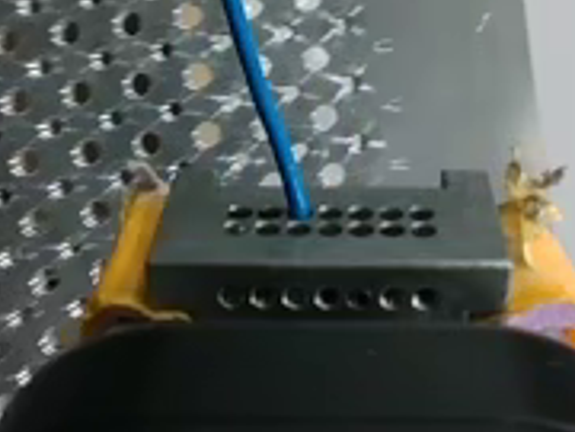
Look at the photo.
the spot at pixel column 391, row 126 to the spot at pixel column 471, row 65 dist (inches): 1.3
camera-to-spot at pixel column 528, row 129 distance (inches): 12.6
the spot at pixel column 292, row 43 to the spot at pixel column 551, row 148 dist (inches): 3.8
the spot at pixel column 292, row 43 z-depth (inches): 12.5
